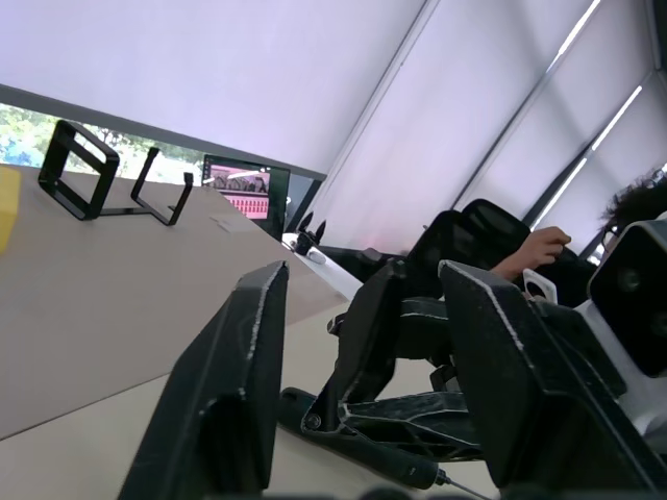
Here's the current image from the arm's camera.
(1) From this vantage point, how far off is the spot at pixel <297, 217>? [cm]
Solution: Roughly 116.9 centimetres.
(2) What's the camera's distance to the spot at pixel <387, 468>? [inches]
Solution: Depth: 15.3 inches.
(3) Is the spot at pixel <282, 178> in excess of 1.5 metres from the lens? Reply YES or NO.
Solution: NO
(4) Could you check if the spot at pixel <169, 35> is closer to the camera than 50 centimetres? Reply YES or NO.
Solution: NO
